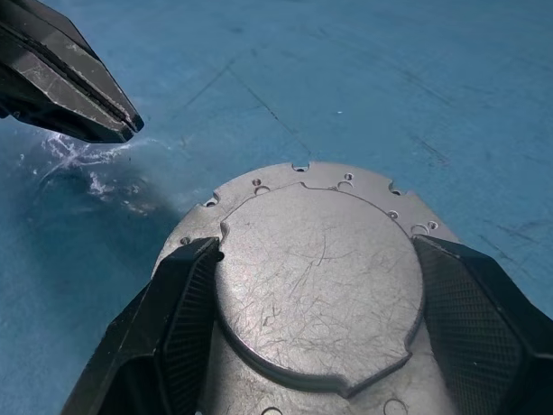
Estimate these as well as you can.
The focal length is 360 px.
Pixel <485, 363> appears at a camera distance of 7cm.
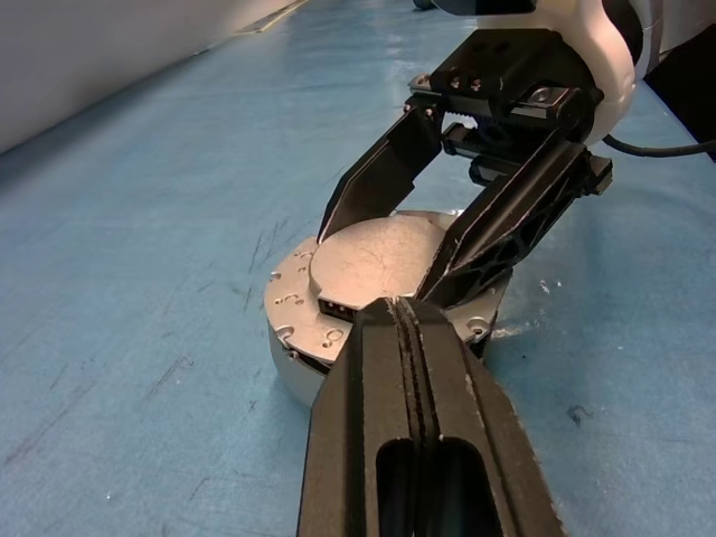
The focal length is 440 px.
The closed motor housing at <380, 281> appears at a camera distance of 15cm.
